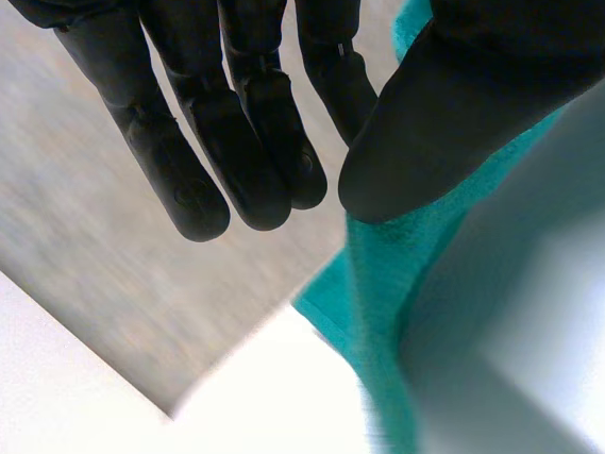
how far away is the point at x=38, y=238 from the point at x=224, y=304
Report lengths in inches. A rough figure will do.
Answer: Around 11 inches.
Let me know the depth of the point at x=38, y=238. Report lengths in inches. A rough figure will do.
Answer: I'd say 24 inches.
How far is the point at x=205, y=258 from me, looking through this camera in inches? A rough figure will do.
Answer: I'd say 25 inches.
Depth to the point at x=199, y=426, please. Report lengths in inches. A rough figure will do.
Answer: It's 21 inches away.
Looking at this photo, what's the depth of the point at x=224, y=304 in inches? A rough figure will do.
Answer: Looks like 26 inches.
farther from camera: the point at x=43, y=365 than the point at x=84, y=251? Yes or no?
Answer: No
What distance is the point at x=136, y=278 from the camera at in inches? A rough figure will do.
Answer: I'd estimate 25 inches.
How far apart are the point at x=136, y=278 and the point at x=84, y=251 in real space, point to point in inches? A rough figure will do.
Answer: approx 3 inches
